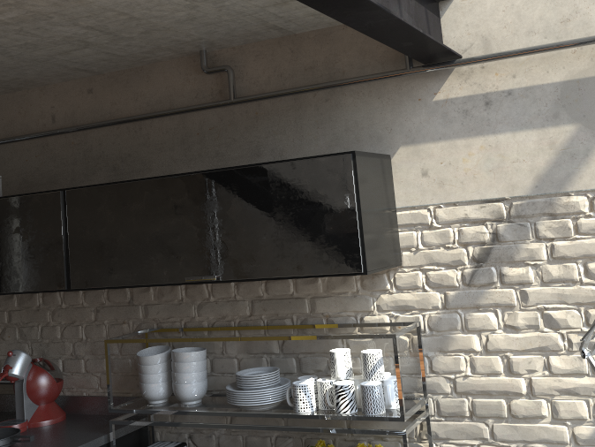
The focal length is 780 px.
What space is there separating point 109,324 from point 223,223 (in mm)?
1041

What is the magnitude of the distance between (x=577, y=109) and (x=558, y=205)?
339mm

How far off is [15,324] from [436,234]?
2.16 m

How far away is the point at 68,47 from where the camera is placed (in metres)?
3.04

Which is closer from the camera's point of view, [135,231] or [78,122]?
[135,231]

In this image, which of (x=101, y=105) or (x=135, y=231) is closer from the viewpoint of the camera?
(x=135, y=231)

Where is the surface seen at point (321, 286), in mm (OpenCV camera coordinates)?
(96, 248, 3159)

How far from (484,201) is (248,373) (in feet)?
3.71

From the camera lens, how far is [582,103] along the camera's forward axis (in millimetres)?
2699

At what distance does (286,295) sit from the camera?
3231mm

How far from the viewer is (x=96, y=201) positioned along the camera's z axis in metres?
3.15

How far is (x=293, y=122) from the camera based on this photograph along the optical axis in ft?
10.4

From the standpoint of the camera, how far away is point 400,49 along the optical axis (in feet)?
8.55

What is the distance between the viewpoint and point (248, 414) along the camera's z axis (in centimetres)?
297

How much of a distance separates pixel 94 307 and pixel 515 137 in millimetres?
2049

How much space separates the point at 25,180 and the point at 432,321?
6.90 ft

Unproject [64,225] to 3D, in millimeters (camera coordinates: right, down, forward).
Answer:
(-960, 8, 3231)

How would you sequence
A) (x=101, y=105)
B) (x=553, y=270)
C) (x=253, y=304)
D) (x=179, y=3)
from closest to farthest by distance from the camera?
1. (x=179, y=3)
2. (x=553, y=270)
3. (x=253, y=304)
4. (x=101, y=105)

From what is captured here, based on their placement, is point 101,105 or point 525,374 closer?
point 525,374

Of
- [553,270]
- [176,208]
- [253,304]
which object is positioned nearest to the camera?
[553,270]

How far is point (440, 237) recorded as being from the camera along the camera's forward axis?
294 cm

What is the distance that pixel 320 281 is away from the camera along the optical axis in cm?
316

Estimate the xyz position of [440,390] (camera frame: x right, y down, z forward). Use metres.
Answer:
(0.53, 0.61, 2.97)
